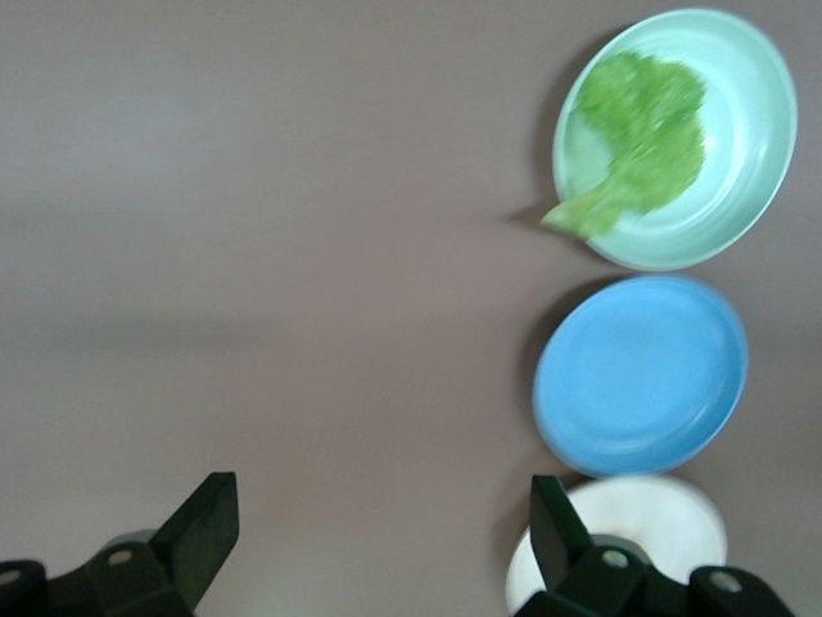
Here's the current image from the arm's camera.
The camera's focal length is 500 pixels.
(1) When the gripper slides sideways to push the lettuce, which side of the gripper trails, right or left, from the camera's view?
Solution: left
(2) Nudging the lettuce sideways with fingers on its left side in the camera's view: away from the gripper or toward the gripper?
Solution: away from the gripper
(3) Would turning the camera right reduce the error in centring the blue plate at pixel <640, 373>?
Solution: yes
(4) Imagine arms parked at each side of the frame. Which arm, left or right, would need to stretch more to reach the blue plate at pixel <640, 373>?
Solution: left
